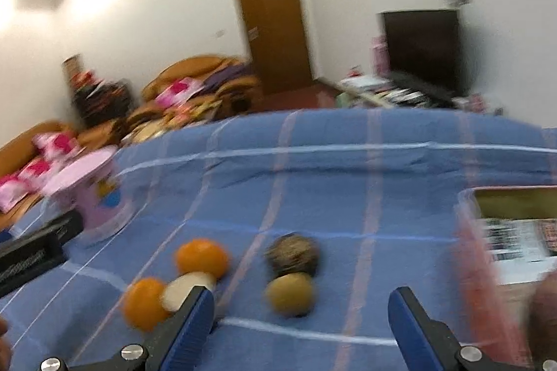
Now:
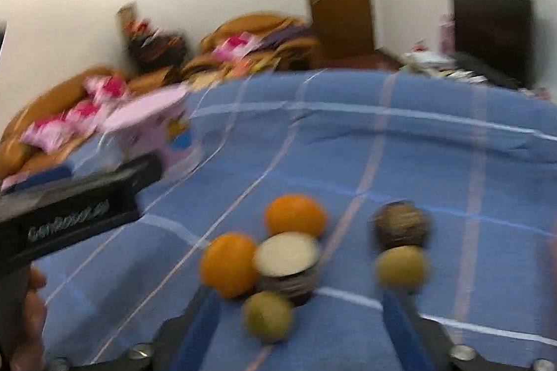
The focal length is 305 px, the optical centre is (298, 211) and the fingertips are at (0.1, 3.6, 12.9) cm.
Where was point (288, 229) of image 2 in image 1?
[193, 269]
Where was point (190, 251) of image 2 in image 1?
[121, 297]
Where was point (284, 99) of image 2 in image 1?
[199, 150]
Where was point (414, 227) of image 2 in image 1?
[300, 255]
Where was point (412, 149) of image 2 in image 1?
[312, 181]
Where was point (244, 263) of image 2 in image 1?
[154, 302]
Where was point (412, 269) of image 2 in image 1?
[297, 294]
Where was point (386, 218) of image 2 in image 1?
[277, 250]
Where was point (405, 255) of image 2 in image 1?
[290, 282]
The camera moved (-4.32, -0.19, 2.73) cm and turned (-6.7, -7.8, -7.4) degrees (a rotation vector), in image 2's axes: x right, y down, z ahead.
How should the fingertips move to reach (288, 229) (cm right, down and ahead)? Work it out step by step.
In image 1: (193, 269)
Lens distortion: too large to triangulate
Depth by eye ≈ 19.2 cm
Right of the camera = (x - centre x) * depth / focal length = (288 - 298) * 19.2 / 305 = -0.6 cm
Down from the camera = (y - centre y) * depth / focal length = (229 - 211) * 19.2 / 305 = 1.1 cm
From the fingertips = (right, down, depth) - fingertips = (-0.6, 1.1, 19.2) - (0.1, 3.6, 12.9) = (-0.7, -2.5, 6.3) cm
Between the fingers? no
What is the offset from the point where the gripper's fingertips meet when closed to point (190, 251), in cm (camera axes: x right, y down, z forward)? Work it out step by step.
In image 1: (121, 297)
Lens distortion: too large to triangulate
Depth by eye ≈ 21.1 cm
Right of the camera ≈ -7.9 cm
Down from the camera ≈ 2.9 cm
From the fingertips = (right, down, depth) - fingertips = (-7.9, 2.9, 21.1) - (0.1, 3.6, 12.9) = (-8.0, -0.7, 8.2) cm
Between the fingers? no
